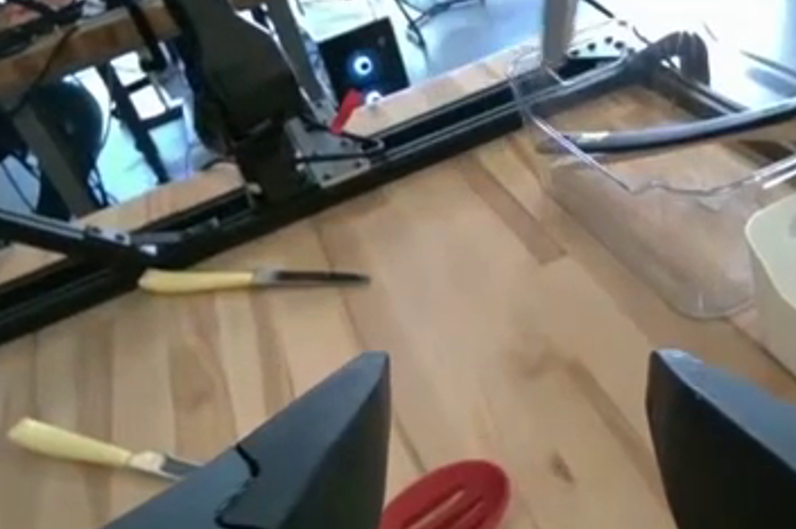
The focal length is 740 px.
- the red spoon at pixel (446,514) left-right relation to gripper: Left
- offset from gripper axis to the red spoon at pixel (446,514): Left: 2.0 centimetres; down: 20.4 centimetres
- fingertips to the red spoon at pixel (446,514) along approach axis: 22.0 centimetres
